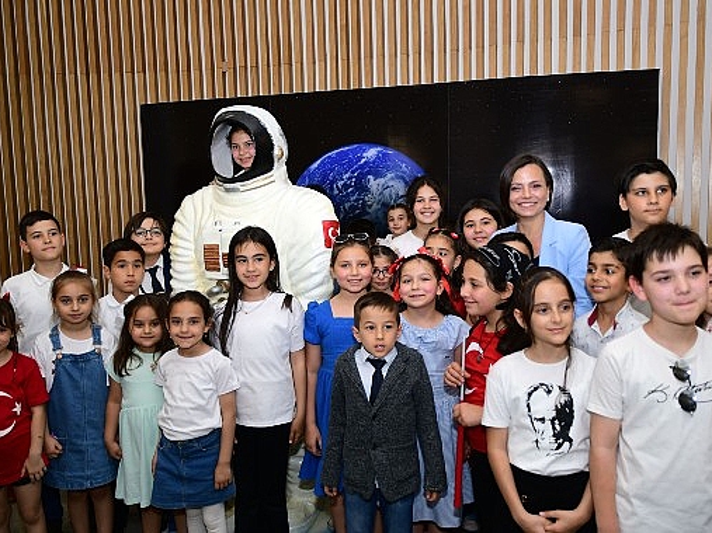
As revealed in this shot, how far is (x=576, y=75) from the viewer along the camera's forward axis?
3936mm

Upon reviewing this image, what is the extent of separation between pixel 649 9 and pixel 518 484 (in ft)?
9.77

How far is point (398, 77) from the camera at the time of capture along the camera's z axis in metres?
4.50

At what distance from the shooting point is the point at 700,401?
1833mm

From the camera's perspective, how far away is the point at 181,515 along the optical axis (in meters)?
2.90

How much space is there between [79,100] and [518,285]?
4126 mm

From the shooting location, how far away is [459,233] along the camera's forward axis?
3.61 m

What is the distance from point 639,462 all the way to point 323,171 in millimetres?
3000

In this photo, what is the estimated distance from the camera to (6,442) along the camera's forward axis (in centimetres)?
282

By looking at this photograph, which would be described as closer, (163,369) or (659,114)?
(163,369)

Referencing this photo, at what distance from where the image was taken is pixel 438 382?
2.66m

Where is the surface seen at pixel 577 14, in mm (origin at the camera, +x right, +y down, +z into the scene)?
(1277, -1450, 4045)

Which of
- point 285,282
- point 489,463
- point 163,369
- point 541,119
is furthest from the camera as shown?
point 541,119

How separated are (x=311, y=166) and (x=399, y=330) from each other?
231cm

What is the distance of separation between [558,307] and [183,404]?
146 cm

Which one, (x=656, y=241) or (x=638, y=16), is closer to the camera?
(x=656, y=241)

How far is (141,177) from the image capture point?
5.16m

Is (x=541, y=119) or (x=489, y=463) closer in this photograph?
(x=489, y=463)

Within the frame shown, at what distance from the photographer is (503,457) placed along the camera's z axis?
2.11 m

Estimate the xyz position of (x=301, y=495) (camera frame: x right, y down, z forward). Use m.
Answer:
(-0.27, 1.14, 3.50)

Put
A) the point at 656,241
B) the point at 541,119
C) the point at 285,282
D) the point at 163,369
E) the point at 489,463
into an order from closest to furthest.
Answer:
the point at 656,241, the point at 489,463, the point at 163,369, the point at 285,282, the point at 541,119

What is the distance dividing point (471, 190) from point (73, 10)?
320 cm

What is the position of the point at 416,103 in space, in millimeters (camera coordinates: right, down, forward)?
(372, -1007, 4343)
